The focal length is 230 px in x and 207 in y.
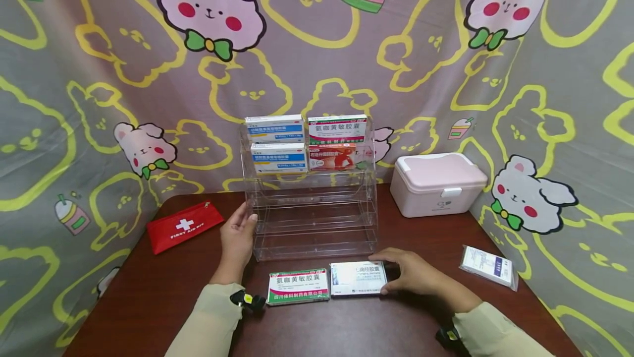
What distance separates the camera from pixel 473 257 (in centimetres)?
58.0

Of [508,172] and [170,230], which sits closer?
[508,172]

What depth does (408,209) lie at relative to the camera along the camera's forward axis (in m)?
0.705

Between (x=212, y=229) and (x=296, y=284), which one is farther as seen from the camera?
(x=212, y=229)

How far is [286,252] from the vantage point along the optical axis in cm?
60.9

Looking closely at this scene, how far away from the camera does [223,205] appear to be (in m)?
0.914

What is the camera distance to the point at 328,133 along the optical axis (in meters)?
0.548

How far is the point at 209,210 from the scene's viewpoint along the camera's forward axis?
2.473 ft

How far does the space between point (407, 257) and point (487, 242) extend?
287mm

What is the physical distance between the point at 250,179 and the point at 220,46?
1.057ft

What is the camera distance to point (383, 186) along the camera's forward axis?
822mm

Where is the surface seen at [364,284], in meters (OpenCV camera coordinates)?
(0.108, 0.266, 0.531)

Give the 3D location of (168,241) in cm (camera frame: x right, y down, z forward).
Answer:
(-41.8, 19.6, 65.5)

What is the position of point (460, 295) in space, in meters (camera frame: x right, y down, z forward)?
(0.264, 0.239, 0.432)

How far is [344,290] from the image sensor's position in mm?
527

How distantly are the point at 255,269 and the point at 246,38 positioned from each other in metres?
0.582

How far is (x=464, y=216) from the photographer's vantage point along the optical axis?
71.6 centimetres

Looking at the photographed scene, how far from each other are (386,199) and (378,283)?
0.327 m

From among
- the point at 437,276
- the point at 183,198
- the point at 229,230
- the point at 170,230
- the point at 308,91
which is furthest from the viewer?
the point at 183,198

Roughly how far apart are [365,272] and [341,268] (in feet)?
0.187

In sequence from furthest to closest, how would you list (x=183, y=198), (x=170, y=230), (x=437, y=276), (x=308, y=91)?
(x=183, y=198), (x=170, y=230), (x=308, y=91), (x=437, y=276)

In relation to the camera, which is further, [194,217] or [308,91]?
[194,217]

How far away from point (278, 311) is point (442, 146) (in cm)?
68.8
